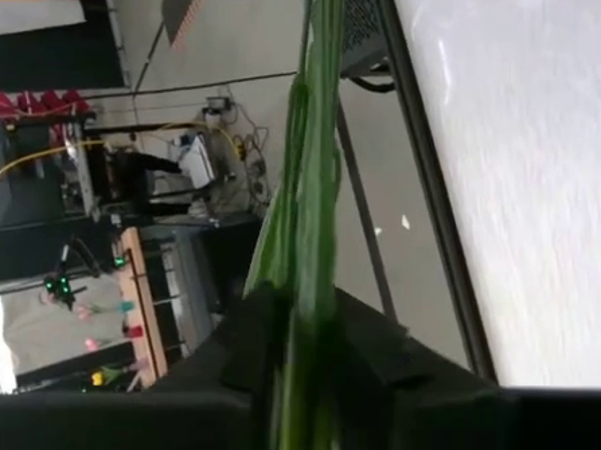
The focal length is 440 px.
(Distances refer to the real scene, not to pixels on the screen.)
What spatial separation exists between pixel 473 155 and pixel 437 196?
0.216 feet

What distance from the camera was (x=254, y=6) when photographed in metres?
2.546

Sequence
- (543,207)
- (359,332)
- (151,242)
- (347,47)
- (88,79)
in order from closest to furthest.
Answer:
1. (359,332)
2. (543,207)
3. (347,47)
4. (151,242)
5. (88,79)

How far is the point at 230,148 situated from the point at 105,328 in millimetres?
1502

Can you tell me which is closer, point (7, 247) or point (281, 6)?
point (281, 6)

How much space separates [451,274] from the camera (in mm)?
553

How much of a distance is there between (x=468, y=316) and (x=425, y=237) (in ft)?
4.088

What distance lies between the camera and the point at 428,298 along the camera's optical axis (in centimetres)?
180.9

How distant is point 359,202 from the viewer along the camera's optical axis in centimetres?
206.4

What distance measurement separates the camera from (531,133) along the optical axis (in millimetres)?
455

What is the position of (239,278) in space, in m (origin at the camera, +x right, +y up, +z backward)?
(-0.360, -0.316, -2.541)

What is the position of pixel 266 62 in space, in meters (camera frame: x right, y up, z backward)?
(-0.202, 0.954, -2.540)

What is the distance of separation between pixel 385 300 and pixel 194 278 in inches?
47.10

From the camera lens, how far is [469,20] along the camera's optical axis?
19.12 inches

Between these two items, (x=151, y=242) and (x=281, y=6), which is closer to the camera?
(x=281, y=6)

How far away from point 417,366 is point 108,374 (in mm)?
2879

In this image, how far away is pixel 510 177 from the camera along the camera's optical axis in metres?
0.483

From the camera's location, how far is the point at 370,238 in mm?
2043

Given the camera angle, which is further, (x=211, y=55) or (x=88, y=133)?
(x=211, y=55)

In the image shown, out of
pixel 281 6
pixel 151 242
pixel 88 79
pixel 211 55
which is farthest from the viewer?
pixel 88 79

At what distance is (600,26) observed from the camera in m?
0.390

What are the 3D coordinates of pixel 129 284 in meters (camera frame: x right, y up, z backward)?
(-1.040, -0.360, -2.565)

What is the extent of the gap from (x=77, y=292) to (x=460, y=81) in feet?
9.340
